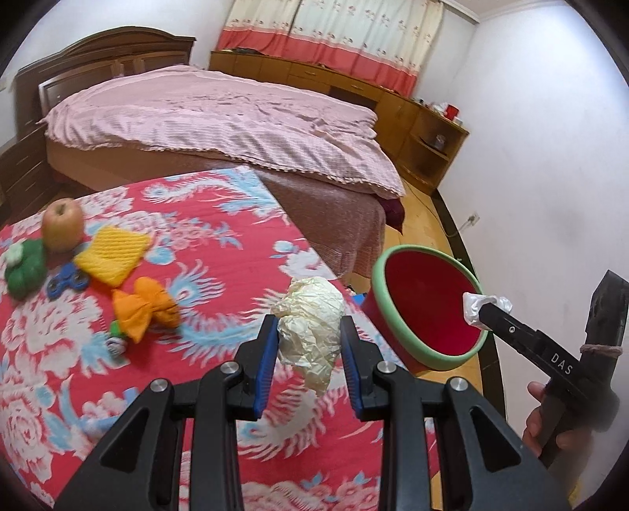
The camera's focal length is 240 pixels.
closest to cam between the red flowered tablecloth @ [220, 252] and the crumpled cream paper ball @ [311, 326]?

the crumpled cream paper ball

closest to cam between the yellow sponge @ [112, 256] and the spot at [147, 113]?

the yellow sponge @ [112, 256]

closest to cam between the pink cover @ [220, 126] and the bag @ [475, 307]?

the bag

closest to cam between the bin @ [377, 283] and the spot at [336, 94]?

the bin @ [377, 283]

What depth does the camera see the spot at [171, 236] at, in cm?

26.8 centimetres

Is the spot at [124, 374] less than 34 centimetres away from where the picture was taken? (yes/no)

yes

